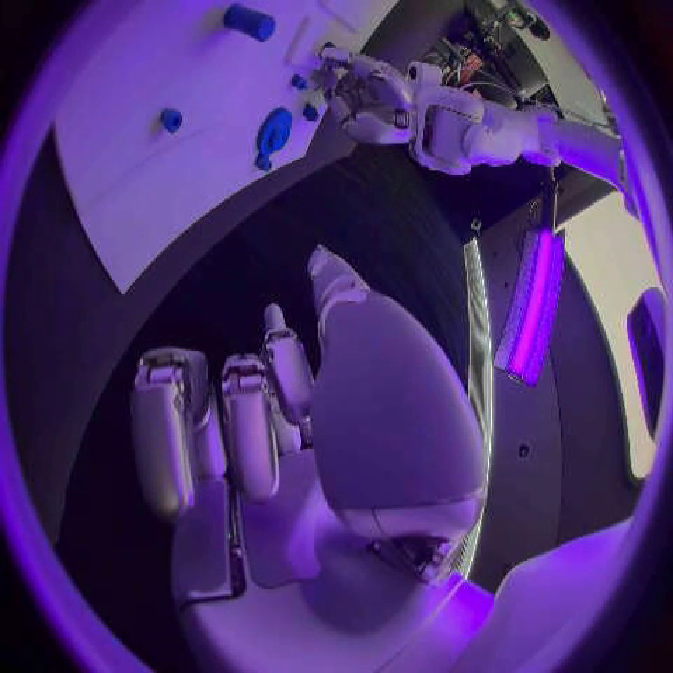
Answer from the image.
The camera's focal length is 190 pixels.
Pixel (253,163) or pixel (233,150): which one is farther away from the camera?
pixel (253,163)
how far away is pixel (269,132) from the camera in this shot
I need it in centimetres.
approximately 18.5 centimetres
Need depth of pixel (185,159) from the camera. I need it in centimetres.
approximately 11.8 centimetres
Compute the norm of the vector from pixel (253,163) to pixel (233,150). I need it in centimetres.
approximately 5.7 centimetres
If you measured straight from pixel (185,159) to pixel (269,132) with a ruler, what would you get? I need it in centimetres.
approximately 11.8 centimetres
